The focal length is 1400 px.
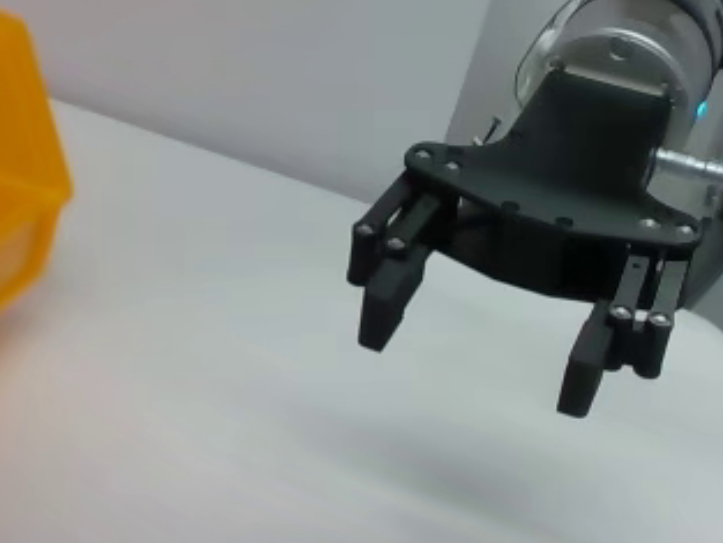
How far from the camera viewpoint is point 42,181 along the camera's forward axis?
1.792 ft

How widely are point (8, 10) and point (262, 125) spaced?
0.172 meters

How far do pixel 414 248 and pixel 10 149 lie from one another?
8.35 inches

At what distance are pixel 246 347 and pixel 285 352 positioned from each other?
0.060 feet

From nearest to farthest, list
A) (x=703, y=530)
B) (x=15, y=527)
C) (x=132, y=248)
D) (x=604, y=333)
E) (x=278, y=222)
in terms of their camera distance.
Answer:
(x=604, y=333) < (x=15, y=527) < (x=703, y=530) < (x=132, y=248) < (x=278, y=222)

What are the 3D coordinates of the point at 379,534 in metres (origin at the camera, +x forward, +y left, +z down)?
(0.502, -0.007, 0.093)

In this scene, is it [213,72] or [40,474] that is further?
[213,72]

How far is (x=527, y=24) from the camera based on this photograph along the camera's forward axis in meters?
2.590

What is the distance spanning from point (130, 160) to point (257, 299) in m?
0.175

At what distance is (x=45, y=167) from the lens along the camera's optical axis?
545 mm

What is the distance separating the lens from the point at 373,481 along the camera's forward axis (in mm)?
537

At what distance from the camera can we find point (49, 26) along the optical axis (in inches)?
34.20

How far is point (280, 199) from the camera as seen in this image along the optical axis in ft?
2.668

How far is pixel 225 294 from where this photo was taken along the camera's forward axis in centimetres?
65.9

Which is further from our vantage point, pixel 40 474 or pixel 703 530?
pixel 703 530

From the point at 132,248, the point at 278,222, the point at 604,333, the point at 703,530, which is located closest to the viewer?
the point at 604,333

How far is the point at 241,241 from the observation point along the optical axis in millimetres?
730

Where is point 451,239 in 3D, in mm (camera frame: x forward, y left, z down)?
(415, -27, -10)

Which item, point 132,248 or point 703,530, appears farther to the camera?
point 132,248

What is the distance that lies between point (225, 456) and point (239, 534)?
50mm

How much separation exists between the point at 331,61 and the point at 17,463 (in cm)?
44.0

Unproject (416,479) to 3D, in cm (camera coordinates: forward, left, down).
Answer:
(54.9, -2.1, 8.1)

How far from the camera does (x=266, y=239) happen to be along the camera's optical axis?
0.745m
